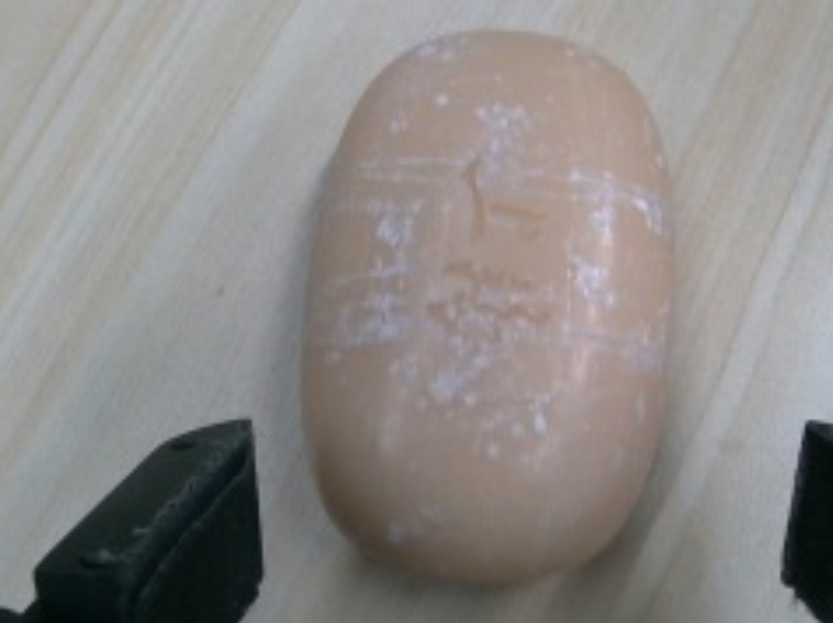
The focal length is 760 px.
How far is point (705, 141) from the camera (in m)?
0.145
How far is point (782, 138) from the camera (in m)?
0.145
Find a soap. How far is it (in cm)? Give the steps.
Location: (491, 288)
Opposite edges: (305, 292), (665, 321)
Size in pixels = sqrt((665 - 305)**2 + (321 - 292)**2) = 361 px
Real size ~ 5.5 cm
Depth = focal length * real size / size in pixels = 760 * 5.5 / 361 = 11.6 cm
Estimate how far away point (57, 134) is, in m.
0.146
